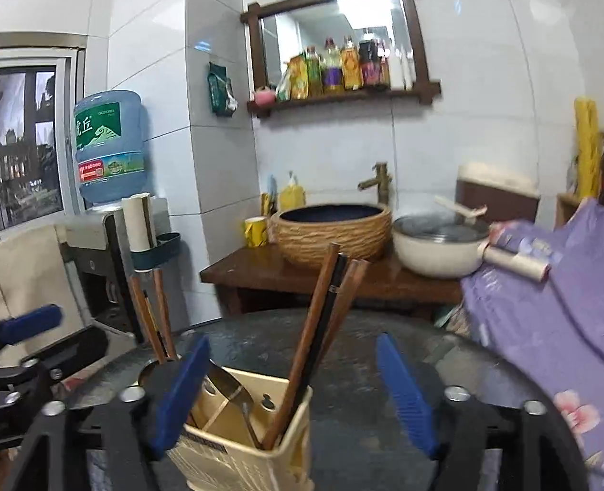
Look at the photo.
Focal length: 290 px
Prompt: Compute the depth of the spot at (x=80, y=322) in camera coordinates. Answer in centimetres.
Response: 90.9 centimeters

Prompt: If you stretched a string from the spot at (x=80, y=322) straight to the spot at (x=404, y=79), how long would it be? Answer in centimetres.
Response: 153.8 centimeters

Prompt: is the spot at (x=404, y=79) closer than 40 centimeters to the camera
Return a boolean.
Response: False

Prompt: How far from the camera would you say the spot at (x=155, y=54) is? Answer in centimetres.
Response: 82.1 centimeters

